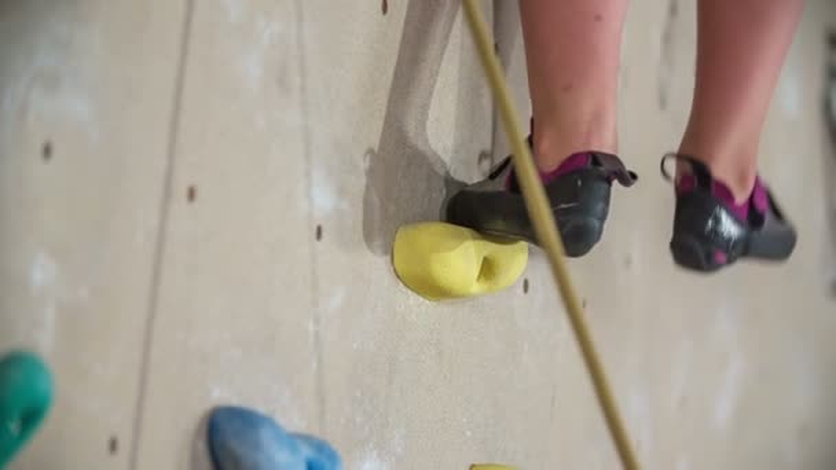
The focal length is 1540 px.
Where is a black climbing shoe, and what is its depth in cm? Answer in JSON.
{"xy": [563, 198], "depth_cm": 138.7}
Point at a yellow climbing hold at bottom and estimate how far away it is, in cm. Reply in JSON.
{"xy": [455, 260], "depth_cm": 147.1}
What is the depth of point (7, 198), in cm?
116.1
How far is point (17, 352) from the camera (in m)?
1.173
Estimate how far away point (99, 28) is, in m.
1.211
